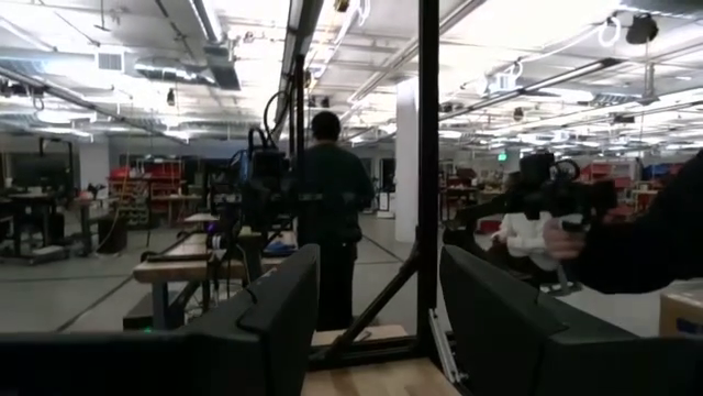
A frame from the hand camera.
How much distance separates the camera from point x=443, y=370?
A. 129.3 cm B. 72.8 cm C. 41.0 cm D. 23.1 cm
B
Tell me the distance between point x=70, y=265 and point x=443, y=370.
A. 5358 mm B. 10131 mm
A
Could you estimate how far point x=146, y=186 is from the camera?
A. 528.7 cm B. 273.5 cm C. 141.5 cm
A
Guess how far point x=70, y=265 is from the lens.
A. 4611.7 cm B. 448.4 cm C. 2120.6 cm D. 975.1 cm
B
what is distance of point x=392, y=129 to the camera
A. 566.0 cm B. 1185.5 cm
A
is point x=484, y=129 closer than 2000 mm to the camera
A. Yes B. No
B
